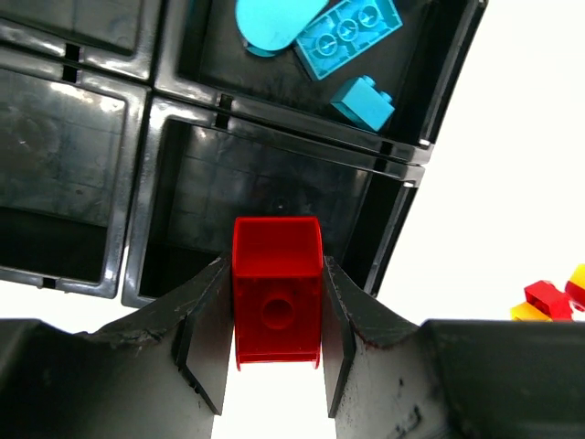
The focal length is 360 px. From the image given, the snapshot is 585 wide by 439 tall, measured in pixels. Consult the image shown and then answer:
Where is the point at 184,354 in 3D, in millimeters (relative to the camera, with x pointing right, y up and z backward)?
(-23, -28, -77)

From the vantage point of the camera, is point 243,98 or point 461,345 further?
point 243,98

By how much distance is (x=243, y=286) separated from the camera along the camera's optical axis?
0.130m

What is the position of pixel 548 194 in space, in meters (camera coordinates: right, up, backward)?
(0.226, 0.025, -0.313)

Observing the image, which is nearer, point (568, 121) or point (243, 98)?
point (243, 98)

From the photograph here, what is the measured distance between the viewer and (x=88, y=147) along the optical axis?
248 millimetres

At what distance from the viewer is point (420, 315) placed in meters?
0.335

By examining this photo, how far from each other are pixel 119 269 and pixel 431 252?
248 millimetres

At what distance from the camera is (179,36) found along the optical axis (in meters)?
0.165

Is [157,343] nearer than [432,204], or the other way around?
[157,343]

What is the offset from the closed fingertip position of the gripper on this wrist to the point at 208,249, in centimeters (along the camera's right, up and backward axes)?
(-6.0, -0.4, -13.3)

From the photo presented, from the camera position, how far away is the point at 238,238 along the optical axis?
0.464 feet

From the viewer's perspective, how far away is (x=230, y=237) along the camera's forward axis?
0.282m

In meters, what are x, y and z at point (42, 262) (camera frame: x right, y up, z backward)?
(-0.144, -0.023, -0.205)

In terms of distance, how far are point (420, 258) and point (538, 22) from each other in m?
0.200

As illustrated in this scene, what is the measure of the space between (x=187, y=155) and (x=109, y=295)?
110mm

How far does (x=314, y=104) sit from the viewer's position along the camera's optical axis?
0.848 feet

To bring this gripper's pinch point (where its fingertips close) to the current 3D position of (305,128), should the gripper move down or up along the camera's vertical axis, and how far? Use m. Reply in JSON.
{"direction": "up", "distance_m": 0.066}

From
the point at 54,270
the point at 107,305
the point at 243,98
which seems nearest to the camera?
the point at 243,98

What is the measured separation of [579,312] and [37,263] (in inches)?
18.51

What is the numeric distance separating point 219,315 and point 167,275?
0.429 feet

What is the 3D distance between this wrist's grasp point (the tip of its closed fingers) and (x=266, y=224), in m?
0.017

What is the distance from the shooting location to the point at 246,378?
33.1cm

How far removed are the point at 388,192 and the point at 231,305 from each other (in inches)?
6.44

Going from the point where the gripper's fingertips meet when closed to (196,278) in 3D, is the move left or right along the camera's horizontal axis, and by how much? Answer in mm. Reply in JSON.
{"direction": "left", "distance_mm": 24}

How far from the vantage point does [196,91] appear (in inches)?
6.84

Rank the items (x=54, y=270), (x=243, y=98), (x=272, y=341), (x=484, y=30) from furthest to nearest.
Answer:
1. (x=484, y=30)
2. (x=54, y=270)
3. (x=243, y=98)
4. (x=272, y=341)
